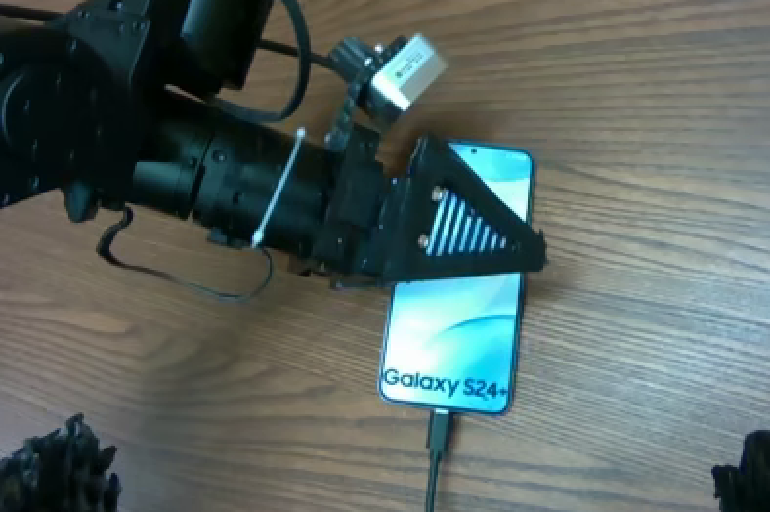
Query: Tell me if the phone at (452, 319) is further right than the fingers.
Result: Yes
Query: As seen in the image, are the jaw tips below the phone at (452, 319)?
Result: Yes
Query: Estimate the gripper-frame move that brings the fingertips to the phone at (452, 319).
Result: 1.0 cm right, then 13.0 cm down, then 24.3 cm forward
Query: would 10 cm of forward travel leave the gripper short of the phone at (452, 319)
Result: Yes
